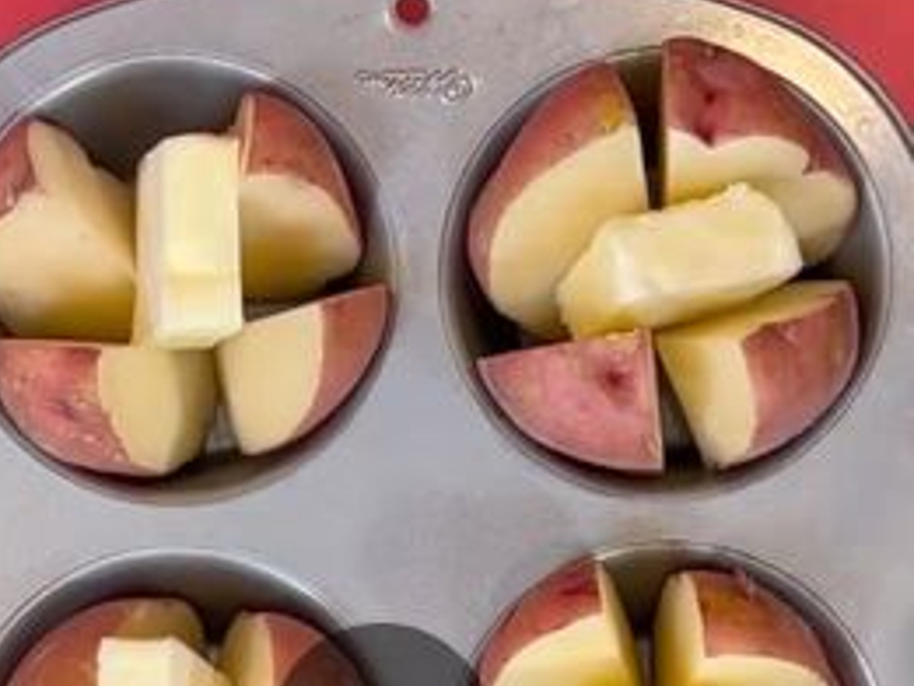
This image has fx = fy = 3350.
### Estimate the distance between the camera and the raw potato at (555, 194). Report lengths in centimeters. Use a full sentence.
The raw potato at (555, 194) lies at roughly 61.1 cm from the camera.

### What's the distance to the pat of butter at (681, 264) from the camera position, in centimeters? Use a full sentence.
The pat of butter at (681, 264) is at a depth of 59.8 cm.

### I want to know how far the surface at (744, 243) is from the camera. Report lengths in centimeters. Use a full sentence.
Looking through the camera, the surface at (744, 243) is about 59.9 cm away.

### Quick one: depth of the surface at (527, 117), in centimeters? Tell me briefly.
The surface at (527, 117) sits 63.3 cm from the camera.

### Tell me the distance from the viewpoint to the surface at (425, 222). Report lengths in centimeters. Use a full sentence.
From the look of it, the surface at (425, 222) is 63.1 cm from the camera.

### Estimate depth: the surface at (628, 26). Report lengths in centimeters. Tell me briefly.
The depth at the surface at (628, 26) is 63.5 cm.

### What's the straight distance from the raw potato at (555, 194) over to the pat of butter at (681, 264), in centimeters? Use a full sentence.
The distance of the raw potato at (555, 194) from the pat of butter at (681, 264) is about 3.0 cm.

